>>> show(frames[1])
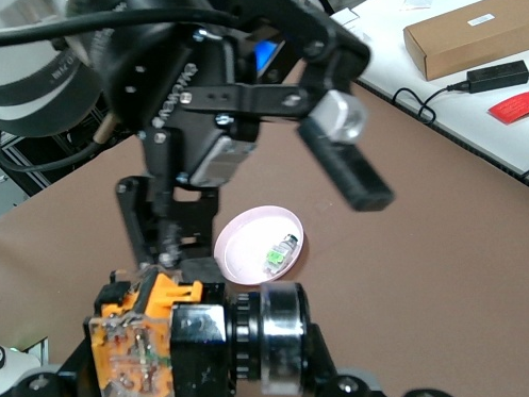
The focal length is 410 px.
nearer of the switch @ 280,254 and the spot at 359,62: the spot at 359,62
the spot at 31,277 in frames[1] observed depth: 39 inches
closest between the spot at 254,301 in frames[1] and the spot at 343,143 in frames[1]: the spot at 254,301 in frames[1]
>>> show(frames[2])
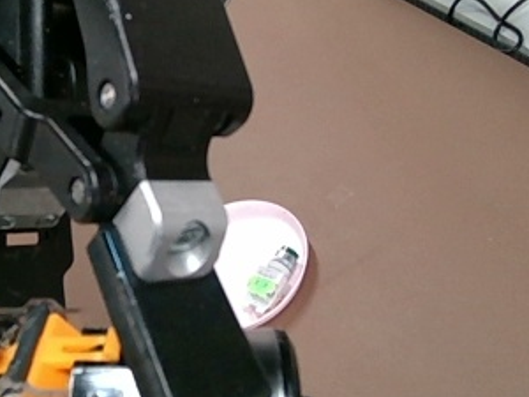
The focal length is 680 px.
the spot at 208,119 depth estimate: 6 inches
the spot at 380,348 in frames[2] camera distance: 27 inches
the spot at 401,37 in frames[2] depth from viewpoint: 39 inches
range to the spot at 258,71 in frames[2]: 41 inches
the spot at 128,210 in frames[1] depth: 10 inches
